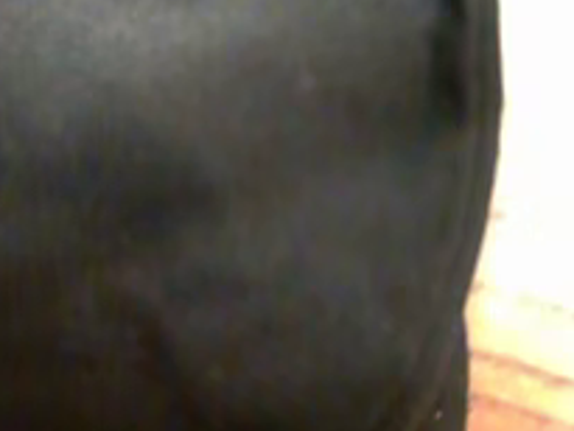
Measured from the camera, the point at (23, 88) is 5.1 inches away.
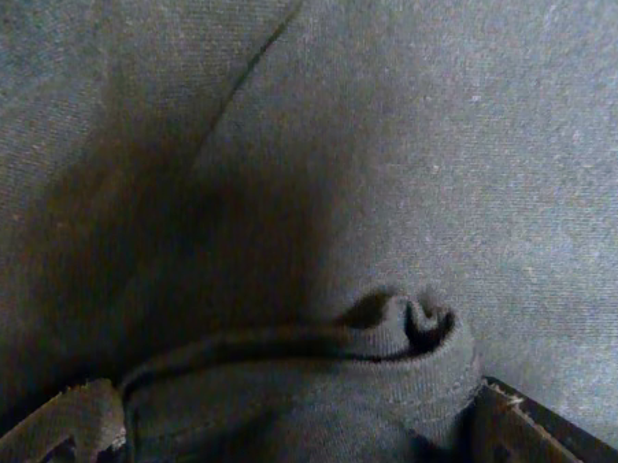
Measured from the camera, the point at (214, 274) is 3.6 inches away.
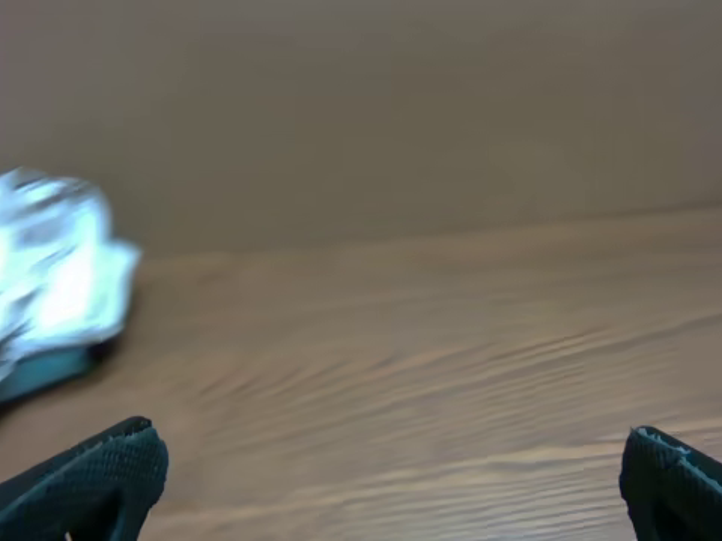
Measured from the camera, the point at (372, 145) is 22.6 inches away.
